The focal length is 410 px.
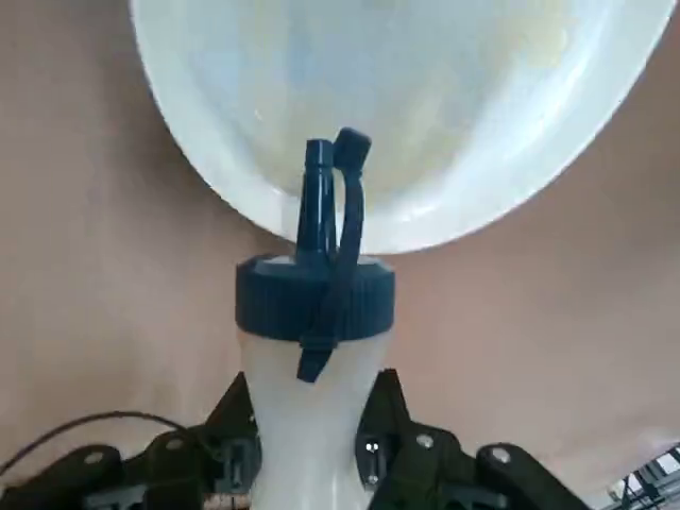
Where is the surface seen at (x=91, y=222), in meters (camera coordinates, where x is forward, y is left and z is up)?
(0.177, 0.109, 0.016)

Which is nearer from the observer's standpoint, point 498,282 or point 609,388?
point 498,282

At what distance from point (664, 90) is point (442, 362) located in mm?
224

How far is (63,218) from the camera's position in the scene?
6.81 inches

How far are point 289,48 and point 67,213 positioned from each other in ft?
0.378

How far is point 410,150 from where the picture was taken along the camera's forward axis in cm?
18.3

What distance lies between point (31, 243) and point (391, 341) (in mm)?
215

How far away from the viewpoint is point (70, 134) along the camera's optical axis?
0.151 m

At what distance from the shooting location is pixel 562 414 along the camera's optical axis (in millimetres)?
484

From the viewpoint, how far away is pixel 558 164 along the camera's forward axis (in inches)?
7.18

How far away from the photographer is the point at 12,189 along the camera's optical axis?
6.29 inches

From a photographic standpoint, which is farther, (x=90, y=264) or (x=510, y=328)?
(x=510, y=328)

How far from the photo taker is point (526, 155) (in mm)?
186

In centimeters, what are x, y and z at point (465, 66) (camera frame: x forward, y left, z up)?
(16.3, -4.9, 7.7)

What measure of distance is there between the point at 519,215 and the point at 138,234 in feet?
0.655

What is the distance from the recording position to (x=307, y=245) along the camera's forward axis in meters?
0.115

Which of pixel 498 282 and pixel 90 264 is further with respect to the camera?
pixel 498 282
